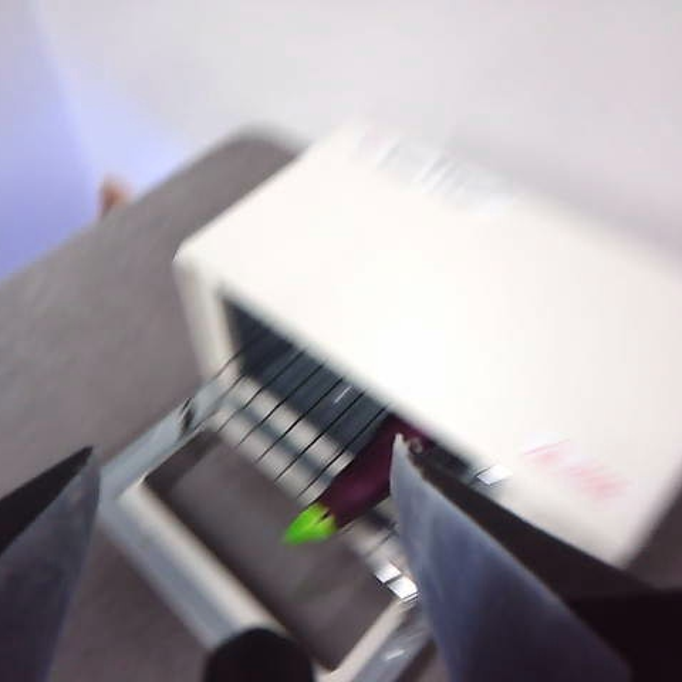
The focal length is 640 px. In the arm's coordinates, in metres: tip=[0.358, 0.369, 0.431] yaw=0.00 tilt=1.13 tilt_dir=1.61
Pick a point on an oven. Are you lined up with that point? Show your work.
Oven: pixel (452, 272)
Going straight down, the gripper lands: below the picture
Error right in the picture ≈ 0.128 m
Error up in the picture ≈ 0.267 m
Picture right, in the arm's axes = (cos(yaw), sin(yaw)) = (cos(0.00), sin(0.00)) = (1.000, 0.000)
Picture up, in the arm's axes = (-sin(yaw), cos(yaw)) = (0.000, 1.000)
Move = error right * picture right + error up * picture up = 0.128 * (1.000, 0.000) + 0.267 * (0.000, 1.000) = (0.128, 0.267) m
New position = tip + move = (0.358, 0.369) + (0.128, 0.267) = (0.486, 0.636) m
Distance to move = sqrt(0.128^2 + 0.267^2) = 0.296 m
Lined up (within 0.02 m)? 0.296 >= 0.02, so no
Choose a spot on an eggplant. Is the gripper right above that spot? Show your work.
Eggplant: pixel (361, 490)
Going straight down, the gripper lands: below the picture
Error right in the picture ≈ 0.062 m
Error up in the picture ≈ 0.165 m
Picture right, in the arm's axes = (cos(yaw), sin(yaw)) = (cos(0.00), sin(0.00)) = (1.000, 0.000)
Picture up, in the arm's axes = (-sin(yaw), cos(yaw)) = (0.000, 1.000)
Move = error right * picture right + error up * picture up = 0.062 * (1.000, 0.000) + 0.165 * (0.000, 1.000) = (0.062, 0.165) m
New position = tip + move = (0.358, 0.369) + (0.062, 0.165) = (0.420, 0.534) m
Distance to move = sqrt(0.062^2 + 0.165^2) = 0.176 m
Lined up (within 0.02 m)? 0.176 >= 0.02, so no
